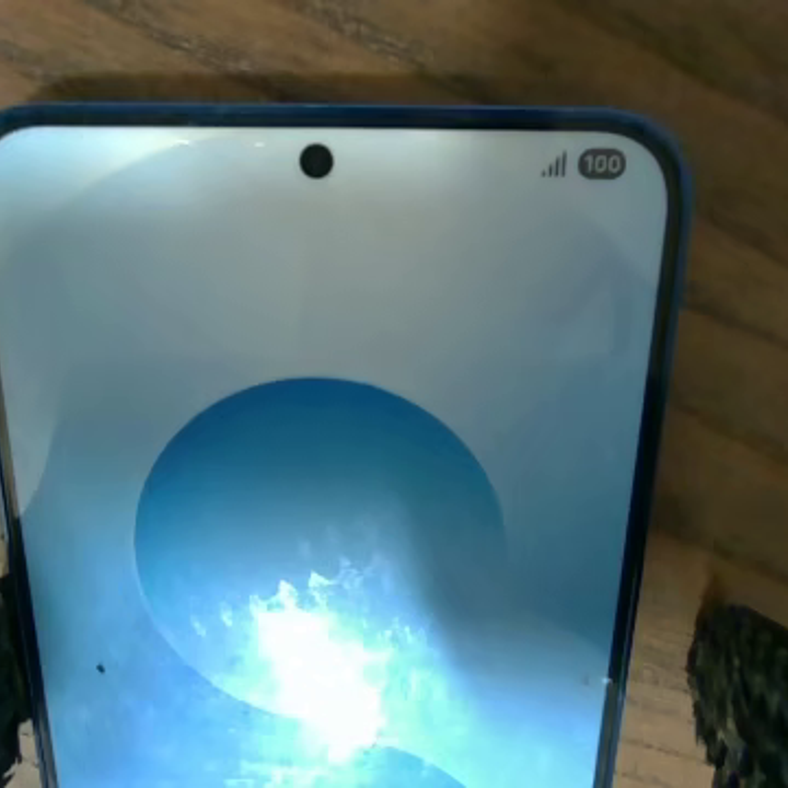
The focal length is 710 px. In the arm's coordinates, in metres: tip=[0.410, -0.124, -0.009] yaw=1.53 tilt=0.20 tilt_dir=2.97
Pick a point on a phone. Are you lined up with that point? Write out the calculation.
Phone: pixel (318, 416)
Spot straight below the gripper: (362, 646)
Gap right in the image ≈ -0.005 m
Gap up in the image ≈ 0.034 m
Image right, in the arm's axes = (cos(yaw), sin(yaw)) = (cos(1.53), sin(1.53)) = (0.041, 0.999)
Image up, in the arm's axes = (-sin(yaw), cos(yaw)) = (-0.999, 0.041)
Move = gap right × image right + gap up × image up = -0.005 × (0.041, 0.999) + 0.034 × (-0.999, 0.041) = (-0.034, -0.004) m
New position = tip + move = (0.410, -0.124) + (-0.034, -0.004) = (0.376, -0.128) m
Length of the move = √((-0.034)² + (-0.004)²) = 0.034 m
Lined up (within 0.02 m)? 0.034 ≥ 0.02, so no
